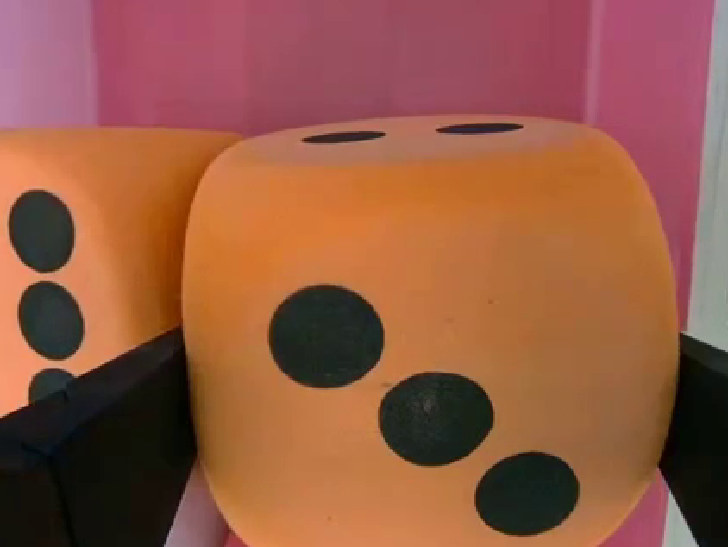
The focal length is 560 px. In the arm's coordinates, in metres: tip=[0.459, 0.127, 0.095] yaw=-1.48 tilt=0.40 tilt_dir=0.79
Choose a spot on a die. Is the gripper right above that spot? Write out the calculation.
Die: at (430, 313)
Where the gripper would land: (408, 343)
Error right in the image ≈ 0.009 m
Error up in the image ≈ 0.010 m
Image right, in the arm's axes = (cos(yaw), sin(yaw)) = (cos(-1.48), sin(-1.48)) = (0.091, -0.996)
Image up, in the arm's axes = (-sin(yaw), cos(yaw)) = (0.996, 0.091)
Move = error right * image right + error up * image up = 0.009 * (0.091, -0.996) + 0.010 * (0.996, 0.091) = (0.011, -0.008) m
Goal = tip + move = (0.459, 0.127) + (0.011, -0.008) = (0.470, 0.119) m
Distance to move = sqrt(0.011^2 + (-0.008)^2) = 0.014 m
Lined up (within 0.02 m)? 0.014 < 0.02, so yes
